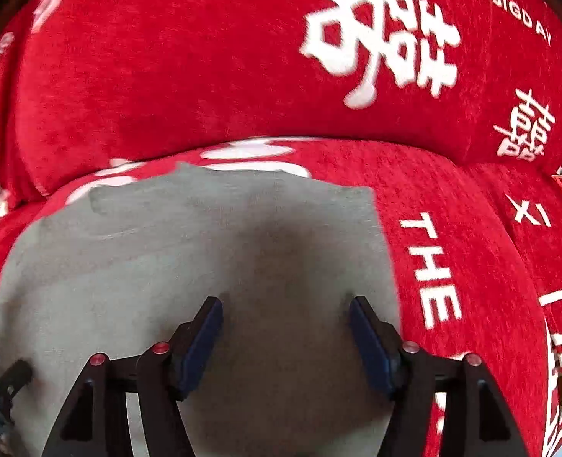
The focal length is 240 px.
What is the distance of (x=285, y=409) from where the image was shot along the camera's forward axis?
0.303 feet

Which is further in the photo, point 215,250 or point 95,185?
point 95,185

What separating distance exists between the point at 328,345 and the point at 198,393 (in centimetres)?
7.6

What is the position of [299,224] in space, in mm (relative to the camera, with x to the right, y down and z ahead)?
(13, -3, 166)

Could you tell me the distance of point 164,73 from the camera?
0.17 metres

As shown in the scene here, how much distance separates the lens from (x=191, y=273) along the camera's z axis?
144 millimetres

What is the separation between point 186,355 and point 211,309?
0.109 ft

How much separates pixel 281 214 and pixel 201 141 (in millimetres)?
155

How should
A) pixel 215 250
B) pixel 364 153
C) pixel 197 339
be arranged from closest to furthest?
pixel 197 339
pixel 215 250
pixel 364 153

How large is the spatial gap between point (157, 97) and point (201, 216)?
144 mm

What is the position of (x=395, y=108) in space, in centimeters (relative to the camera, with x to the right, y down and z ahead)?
(12.6, -13.5, 21.6)

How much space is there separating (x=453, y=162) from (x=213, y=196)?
1.135 feet

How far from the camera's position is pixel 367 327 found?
9.0cm

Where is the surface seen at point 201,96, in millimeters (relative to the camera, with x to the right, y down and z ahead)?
(-80, -133, 202)

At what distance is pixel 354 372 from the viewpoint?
0.335 feet

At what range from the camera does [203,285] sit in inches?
5.49

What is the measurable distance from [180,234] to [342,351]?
136mm

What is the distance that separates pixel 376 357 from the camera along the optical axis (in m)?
0.07

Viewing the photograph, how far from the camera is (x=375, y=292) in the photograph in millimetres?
131

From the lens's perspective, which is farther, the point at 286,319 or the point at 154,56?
the point at 154,56

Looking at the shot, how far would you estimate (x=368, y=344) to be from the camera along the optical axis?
86 millimetres

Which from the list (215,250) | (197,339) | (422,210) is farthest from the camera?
(422,210)

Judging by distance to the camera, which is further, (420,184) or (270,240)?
(420,184)
